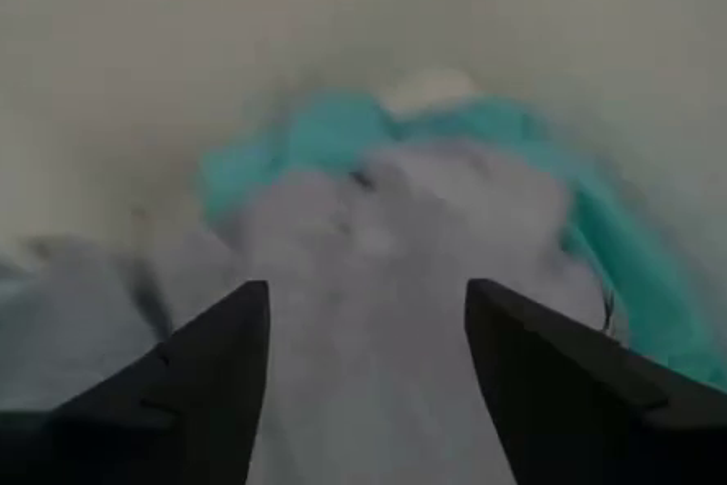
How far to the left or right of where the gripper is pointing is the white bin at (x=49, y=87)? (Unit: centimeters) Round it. left by 15 cm
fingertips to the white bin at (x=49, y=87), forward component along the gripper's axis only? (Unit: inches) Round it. 7 in
